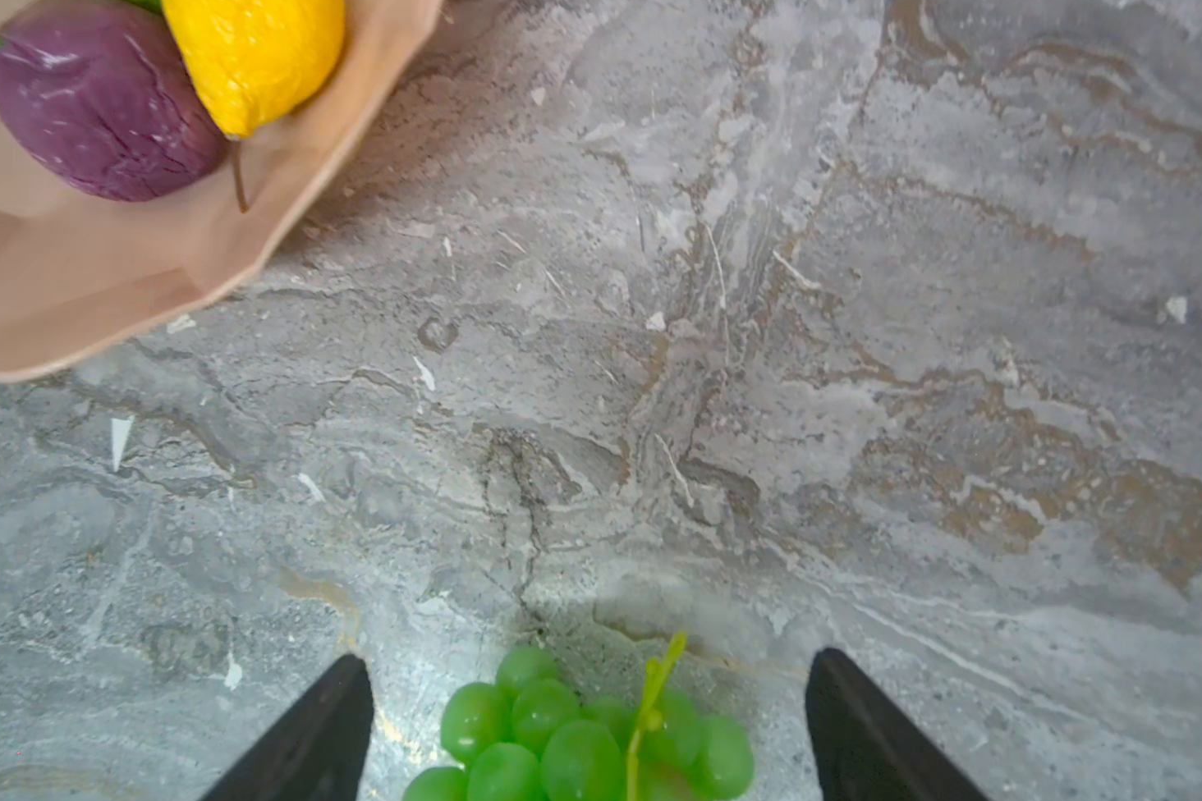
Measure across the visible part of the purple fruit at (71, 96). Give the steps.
True size ≈ 5.5 cm
Endpoints: (22, 145), (155, 14)
Apparent size = √((155 - 22)² + (145 - 14)²) = 187 px
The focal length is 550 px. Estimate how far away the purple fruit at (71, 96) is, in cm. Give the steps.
Distance from the camera = focal length × true size / apparent size = 550 × 5.5 / 187 = 16.2 cm
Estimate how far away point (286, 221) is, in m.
0.130
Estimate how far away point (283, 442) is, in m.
0.196
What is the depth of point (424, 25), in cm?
14.1
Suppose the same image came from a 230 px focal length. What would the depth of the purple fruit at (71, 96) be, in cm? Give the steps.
Distance from the camera = focal length × true size / apparent size = 230 × 5.5 / 187 = 6.8 cm
